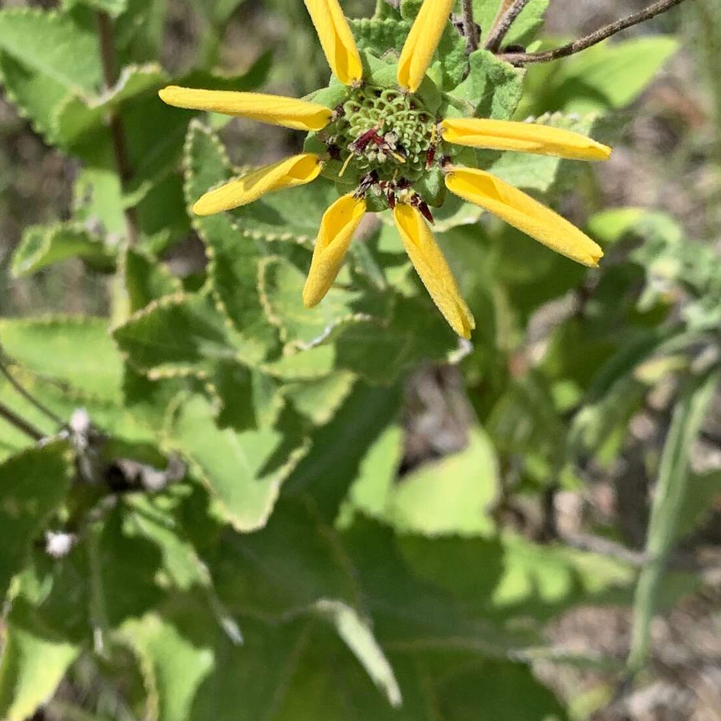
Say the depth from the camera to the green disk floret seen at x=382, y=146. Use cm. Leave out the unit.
16.5
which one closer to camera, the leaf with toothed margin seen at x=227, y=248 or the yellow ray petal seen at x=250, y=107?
yellow ray petal
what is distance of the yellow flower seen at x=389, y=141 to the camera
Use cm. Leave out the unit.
16.5
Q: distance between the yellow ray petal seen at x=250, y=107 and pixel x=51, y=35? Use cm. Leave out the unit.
9.1
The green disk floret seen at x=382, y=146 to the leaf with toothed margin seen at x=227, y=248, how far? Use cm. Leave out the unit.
5.0
